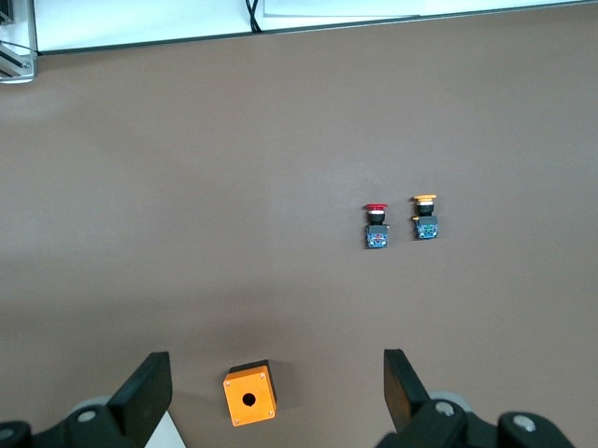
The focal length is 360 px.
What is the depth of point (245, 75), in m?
0.658
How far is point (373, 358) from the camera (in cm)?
65.6
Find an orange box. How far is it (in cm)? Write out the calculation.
Position in the image: (249, 392)
Edges: (243, 365), (256, 421)
Size in the image = √((256 - 243)² + (421 - 365)²) = 57 px
Real size ≈ 9.2 cm
Distance from the camera = focal length × real size / size in the image = 360 × 9.2 / 57 = 58.1 cm
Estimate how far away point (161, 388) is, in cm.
14.0
